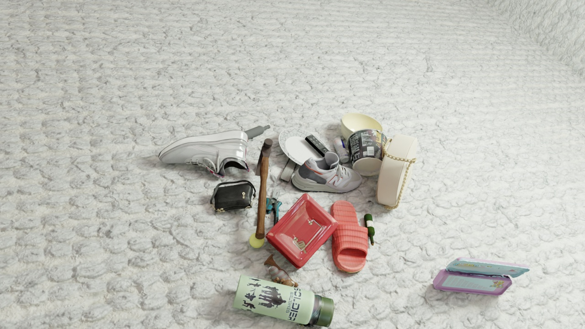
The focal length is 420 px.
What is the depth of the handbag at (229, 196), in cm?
115.2
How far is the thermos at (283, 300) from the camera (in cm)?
97.5
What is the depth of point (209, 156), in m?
1.175
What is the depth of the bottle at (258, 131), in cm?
139.3
